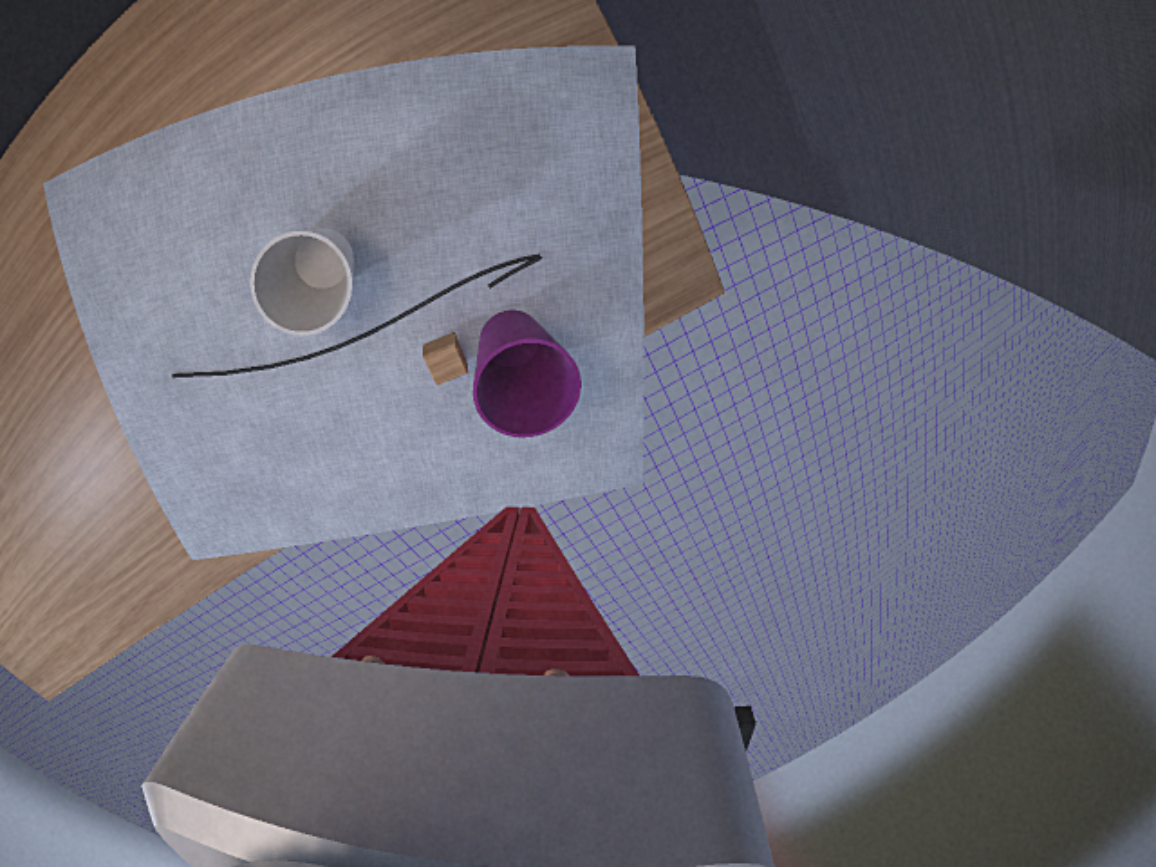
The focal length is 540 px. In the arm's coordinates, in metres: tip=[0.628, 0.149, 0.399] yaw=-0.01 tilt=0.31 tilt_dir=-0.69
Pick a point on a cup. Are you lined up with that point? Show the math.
Cup: at (522, 376)
Where the gripper would land: (471, 283)
Error right in the image ≈ 0.038 m
Error up in the image ≈ -0.083 m
Image right, in the arm's axes = (cos(yaw), sin(yaw)) = (cos(-0.01), sin(-0.01)) = (1.000, -0.010)
Image up, in the arm's axes = (-sin(yaw), cos(yaw)) = (0.010, 1.000)
Move = error right * image right + error up * image up = 0.038 * (1.000, -0.010) + (-0.083) * (0.010, 1.000) = (0.037, -0.083) m
Target = tip + move = (0.628, 0.149) + (0.037, -0.083) = (0.665, 0.066) m
Length of the move = sqrt(0.037^2 + (-0.083)^2) = 0.091 m
Lined up (within 0.02 m)? 0.091 >= 0.02, so no
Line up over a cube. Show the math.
Cube: at (445, 358)
Where the gripper would land: (471, 283)
Error right in the image ≈ -0.028 m
Error up in the image ≈ -0.054 m
Image right, in the arm's axes = (cos(yaw), sin(yaw)) = (cos(-0.01), sin(-0.01)) = (1.000, -0.010)
Image up, in the arm's axes = (-sin(yaw), cos(yaw)) = (0.010, 1.000)
Move = error right * image right + error up * image up = -0.028 * (1.000, -0.010) + (-0.054) * (0.010, 1.000) = (-0.029, -0.054) m
Target = tip + move = (0.628, 0.149) + (-0.029, -0.054) = (0.599, 0.095) m
Length of the move = sqrt((-0.029)^2 + (-0.054)^2) = 0.061 m
Lined up to begin with (within 0.02 m)? 0.061 >= 0.02, so no
